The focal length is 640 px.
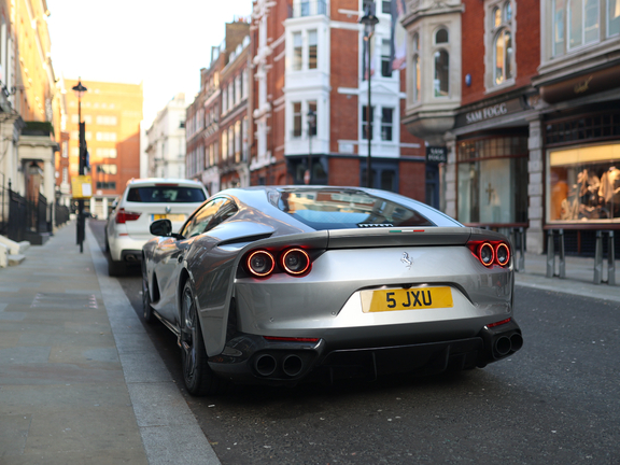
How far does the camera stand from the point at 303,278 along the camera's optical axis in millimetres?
3431

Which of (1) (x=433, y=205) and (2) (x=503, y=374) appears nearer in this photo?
(2) (x=503, y=374)

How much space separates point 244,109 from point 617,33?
35946 mm

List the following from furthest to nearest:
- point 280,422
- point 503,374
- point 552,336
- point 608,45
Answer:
point 608,45 → point 552,336 → point 503,374 → point 280,422

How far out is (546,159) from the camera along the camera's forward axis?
18.0 meters

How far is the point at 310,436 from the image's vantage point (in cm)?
332

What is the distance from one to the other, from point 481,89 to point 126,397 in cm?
1920

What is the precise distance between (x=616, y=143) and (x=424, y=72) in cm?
850

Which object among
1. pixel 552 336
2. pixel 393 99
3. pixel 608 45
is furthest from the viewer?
pixel 393 99

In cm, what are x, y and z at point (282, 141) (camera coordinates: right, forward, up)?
(-166, 3906, 552)

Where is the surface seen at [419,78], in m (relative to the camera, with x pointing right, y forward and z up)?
(3.98, 23.38, 5.63)

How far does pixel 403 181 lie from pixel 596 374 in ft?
110

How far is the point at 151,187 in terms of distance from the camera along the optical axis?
11.2 m

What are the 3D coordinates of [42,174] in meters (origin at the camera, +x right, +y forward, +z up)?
(-17.25, 41.77, 3.71)

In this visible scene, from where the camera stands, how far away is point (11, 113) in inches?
926

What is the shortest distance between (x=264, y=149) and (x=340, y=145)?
800 centimetres

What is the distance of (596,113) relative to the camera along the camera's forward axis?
16080 mm

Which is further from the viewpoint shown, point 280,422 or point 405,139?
point 405,139

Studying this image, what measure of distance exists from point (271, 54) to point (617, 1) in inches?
1152

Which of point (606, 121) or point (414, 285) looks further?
point (606, 121)

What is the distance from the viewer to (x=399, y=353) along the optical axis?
11.5 feet

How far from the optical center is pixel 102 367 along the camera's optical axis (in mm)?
4715

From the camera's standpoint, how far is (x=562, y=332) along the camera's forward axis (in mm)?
6241
